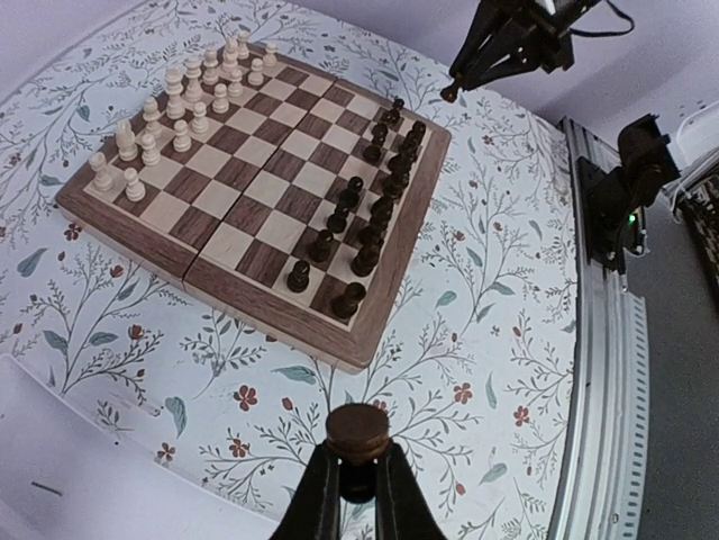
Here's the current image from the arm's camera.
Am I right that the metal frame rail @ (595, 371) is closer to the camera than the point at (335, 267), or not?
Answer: No.
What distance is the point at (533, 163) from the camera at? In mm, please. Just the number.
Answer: 471
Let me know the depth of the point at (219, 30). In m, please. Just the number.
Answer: 0.436
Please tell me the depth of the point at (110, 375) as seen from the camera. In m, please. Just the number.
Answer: 0.223
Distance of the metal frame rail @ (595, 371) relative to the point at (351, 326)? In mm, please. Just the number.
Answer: 273
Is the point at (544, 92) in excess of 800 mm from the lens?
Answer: No.
